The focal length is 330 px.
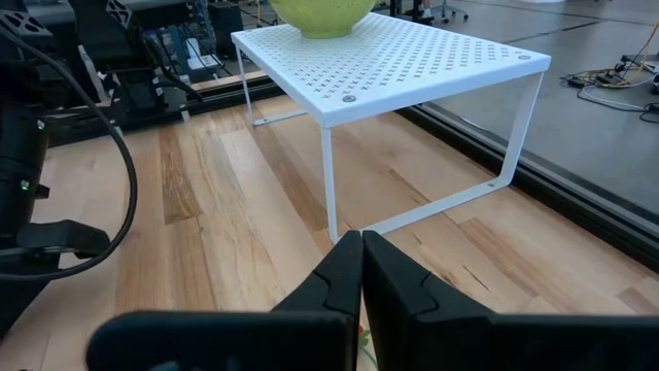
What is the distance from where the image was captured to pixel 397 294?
66mm

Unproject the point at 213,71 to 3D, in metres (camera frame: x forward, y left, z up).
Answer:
(2.881, 1.024, 0.991)

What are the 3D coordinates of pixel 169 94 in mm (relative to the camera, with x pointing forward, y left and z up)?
(589, 289, 163)

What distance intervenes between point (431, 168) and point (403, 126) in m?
0.119

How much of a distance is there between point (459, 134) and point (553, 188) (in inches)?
5.33

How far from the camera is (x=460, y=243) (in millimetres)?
306

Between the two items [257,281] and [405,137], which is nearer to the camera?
[257,281]

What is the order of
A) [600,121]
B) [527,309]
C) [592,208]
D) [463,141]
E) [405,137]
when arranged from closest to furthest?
[527,309] → [592,208] → [463,141] → [405,137] → [600,121]

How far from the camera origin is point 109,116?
53.1 cm

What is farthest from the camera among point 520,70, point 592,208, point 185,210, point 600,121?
point 600,121

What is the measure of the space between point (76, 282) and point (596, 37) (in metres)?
4.982

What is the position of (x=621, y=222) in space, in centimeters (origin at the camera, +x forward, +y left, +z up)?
(29.0, -25.4, -3.2)

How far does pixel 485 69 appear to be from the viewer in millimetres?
275

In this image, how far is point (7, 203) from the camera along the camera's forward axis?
0.245 meters

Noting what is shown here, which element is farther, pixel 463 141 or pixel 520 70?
pixel 463 141

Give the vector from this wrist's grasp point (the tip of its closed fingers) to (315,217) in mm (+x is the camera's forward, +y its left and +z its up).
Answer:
(239, 27, -15)

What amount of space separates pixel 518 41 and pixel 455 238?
4414 mm

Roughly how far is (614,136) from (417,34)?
2510 millimetres

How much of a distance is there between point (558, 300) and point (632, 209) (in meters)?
0.124

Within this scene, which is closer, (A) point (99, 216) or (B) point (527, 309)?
(B) point (527, 309)

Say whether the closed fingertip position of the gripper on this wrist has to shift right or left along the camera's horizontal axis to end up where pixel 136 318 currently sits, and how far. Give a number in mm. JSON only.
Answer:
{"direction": "left", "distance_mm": 31}

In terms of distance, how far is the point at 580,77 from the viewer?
298.1 cm

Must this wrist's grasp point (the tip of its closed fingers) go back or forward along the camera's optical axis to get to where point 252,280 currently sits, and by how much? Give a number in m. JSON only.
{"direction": "forward", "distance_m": 0.177}

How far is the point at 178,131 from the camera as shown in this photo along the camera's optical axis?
1.768 ft

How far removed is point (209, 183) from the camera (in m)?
0.409

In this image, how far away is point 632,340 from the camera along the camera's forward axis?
0.035 m

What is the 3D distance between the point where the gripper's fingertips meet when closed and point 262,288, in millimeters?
196
